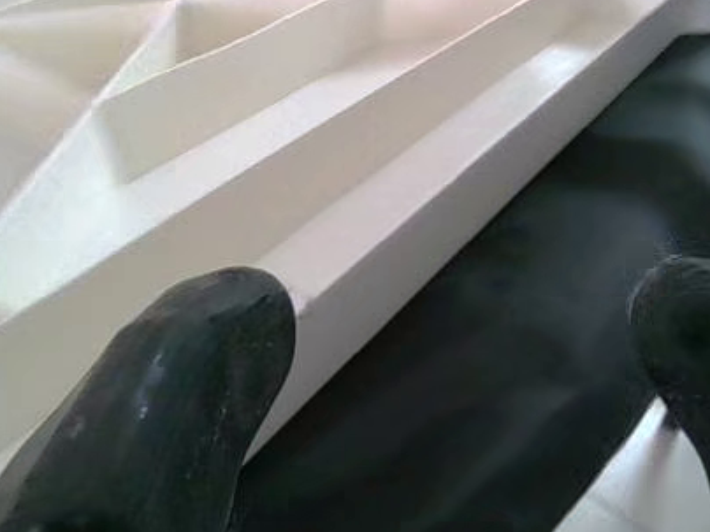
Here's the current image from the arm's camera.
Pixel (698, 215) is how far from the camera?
approx. 25.2cm
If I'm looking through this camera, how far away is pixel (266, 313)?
approx. 9.1cm
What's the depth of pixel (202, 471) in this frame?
approx. 7.1cm
